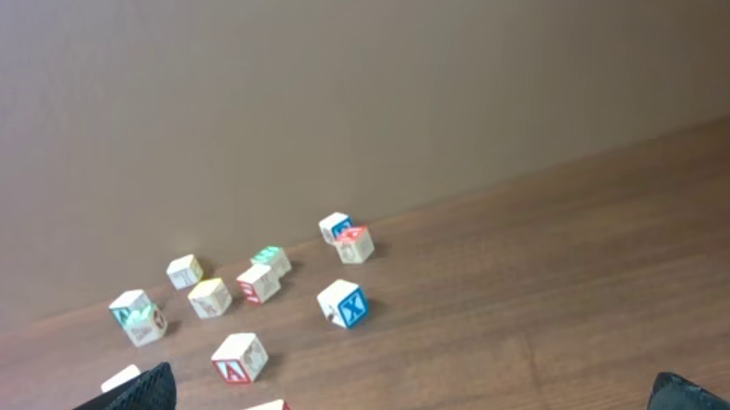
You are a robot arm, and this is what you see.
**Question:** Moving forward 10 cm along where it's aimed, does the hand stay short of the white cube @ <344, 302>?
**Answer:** yes

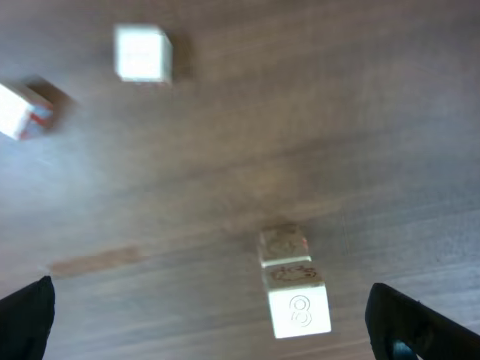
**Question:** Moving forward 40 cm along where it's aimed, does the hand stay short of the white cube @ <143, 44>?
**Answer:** no

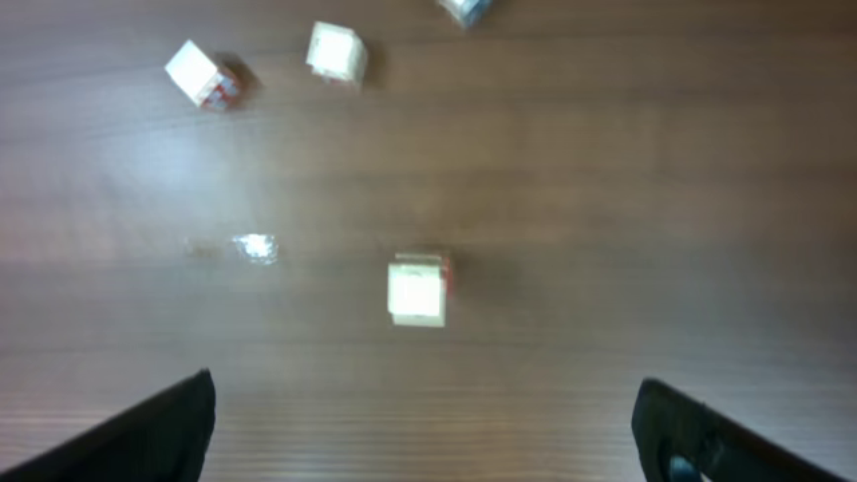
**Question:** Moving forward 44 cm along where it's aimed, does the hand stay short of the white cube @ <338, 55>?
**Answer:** no

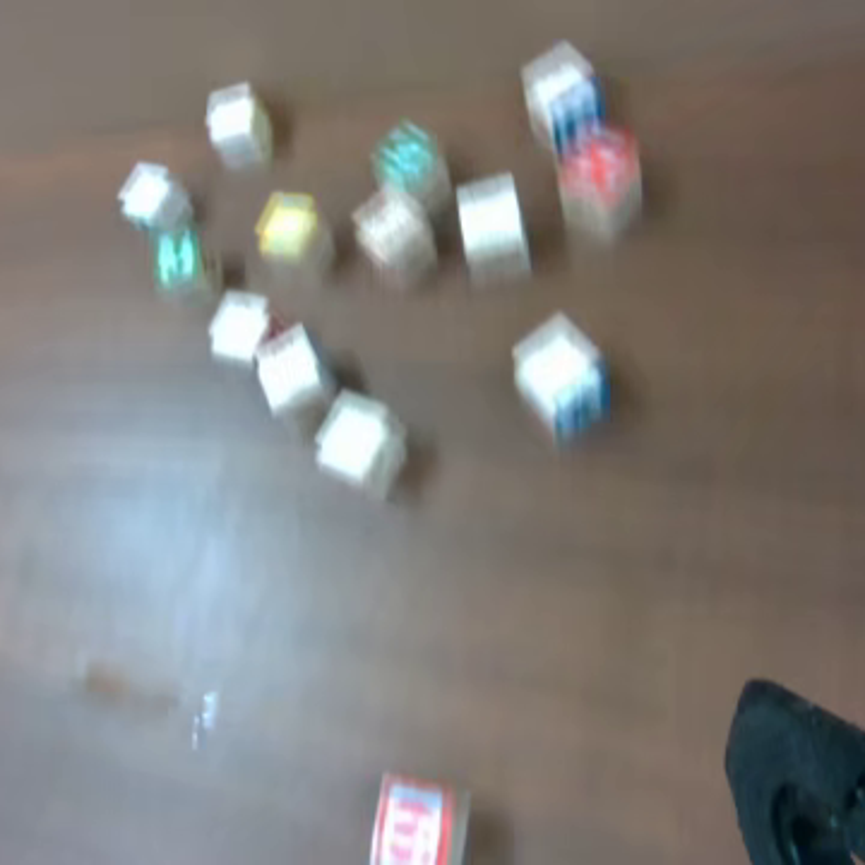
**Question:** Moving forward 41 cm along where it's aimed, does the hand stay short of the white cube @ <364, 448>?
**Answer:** no

